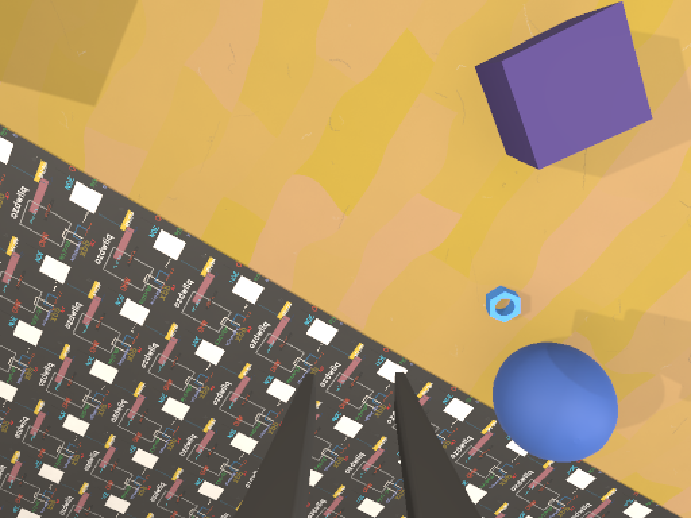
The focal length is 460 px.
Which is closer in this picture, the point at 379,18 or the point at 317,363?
the point at 379,18

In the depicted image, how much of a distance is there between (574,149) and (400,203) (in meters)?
0.102

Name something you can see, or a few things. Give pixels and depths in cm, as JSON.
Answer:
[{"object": "cube", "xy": [566, 88], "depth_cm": 20.8}, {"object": "ball", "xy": [555, 402], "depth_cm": 25.5}, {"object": "nut", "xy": [506, 310], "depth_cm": 30.1}]

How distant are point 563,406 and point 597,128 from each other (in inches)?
5.83

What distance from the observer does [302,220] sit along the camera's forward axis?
0.951 feet

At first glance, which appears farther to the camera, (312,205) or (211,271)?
(211,271)

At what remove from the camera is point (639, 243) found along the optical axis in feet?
0.940

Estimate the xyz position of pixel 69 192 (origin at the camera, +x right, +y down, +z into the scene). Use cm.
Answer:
(-57.5, -13.9, 95.4)

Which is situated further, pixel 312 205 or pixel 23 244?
pixel 23 244

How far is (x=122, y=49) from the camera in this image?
0.259 m

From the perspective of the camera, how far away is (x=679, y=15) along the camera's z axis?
9.55 inches

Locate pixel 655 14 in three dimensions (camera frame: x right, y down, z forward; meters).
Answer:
(0.164, -0.130, 0.243)

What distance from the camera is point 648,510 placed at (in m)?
1.193

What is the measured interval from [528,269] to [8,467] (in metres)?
1.488

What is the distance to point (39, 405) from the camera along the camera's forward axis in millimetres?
1151

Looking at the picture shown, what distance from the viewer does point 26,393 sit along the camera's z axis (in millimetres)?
1139

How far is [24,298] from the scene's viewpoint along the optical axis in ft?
3.432

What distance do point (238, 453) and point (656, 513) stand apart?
110.1 centimetres
